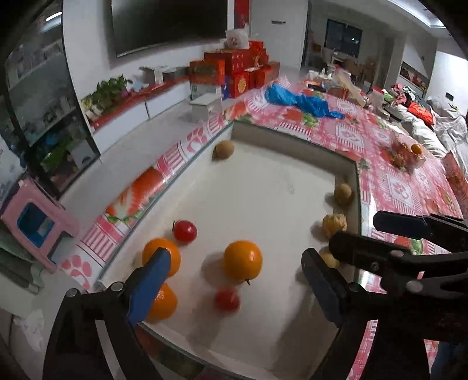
Please determine how far apart the shallow white tray at column 267, row 195 and the small red tomato at column 184, row 230 are. A rough figure will do.
approximately 109 millimeters
How much jaw opening does the small red tomato at column 184, row 230 require? A rough figure will do.
approximately 25 millimeters
How far off is the small red tomato at column 184, row 230 from whoever took this picture? A rough figure will do.
approximately 167 millimeters
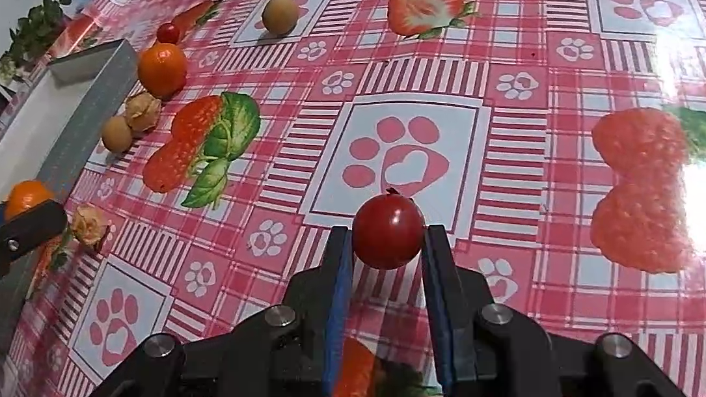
How far off is the small red tomato at column 389, row 221 from whoever took this picture? A rough figure will do.
approximately 111 millimeters
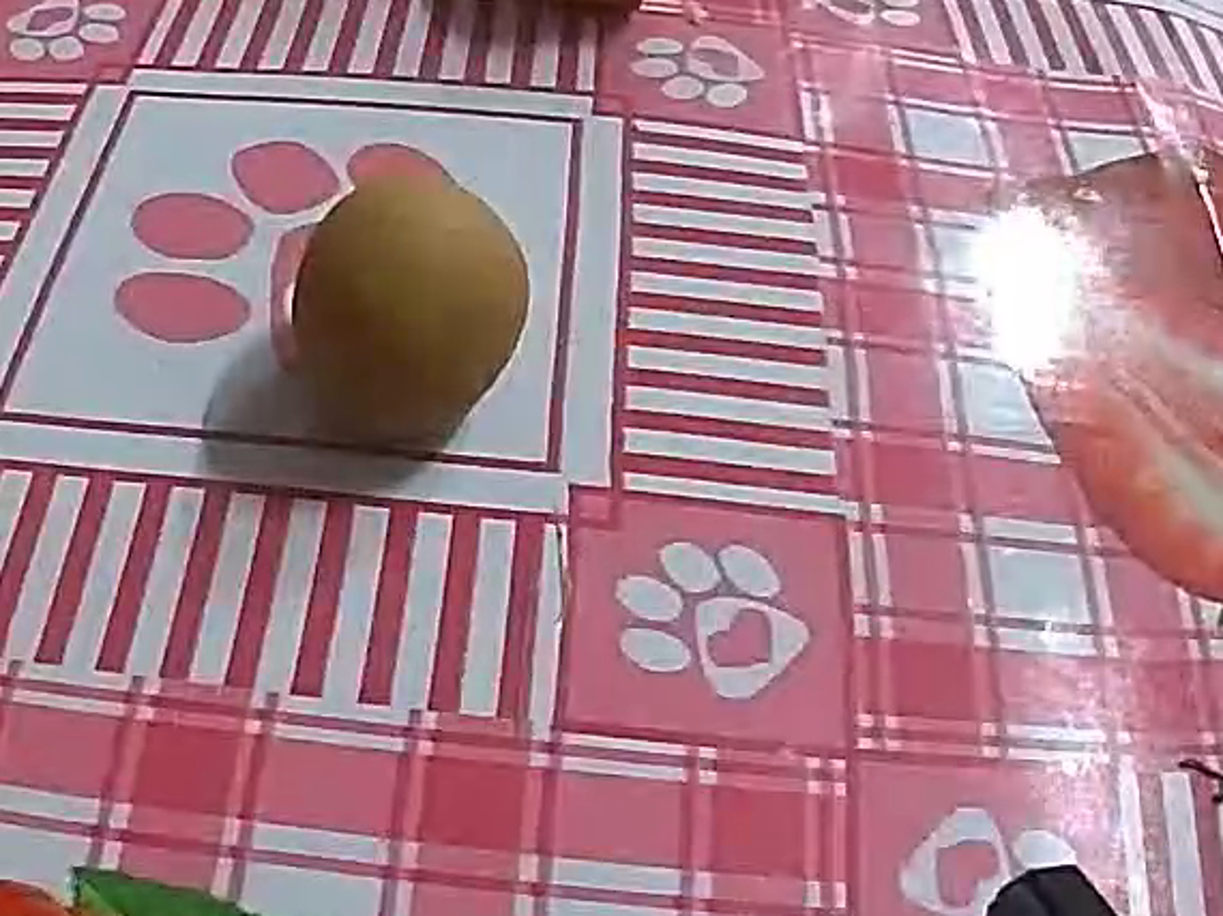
How far off is the brown round fruit at column 413, row 279 from whoever took this picture? A rough figure will do.
approximately 132 millimeters
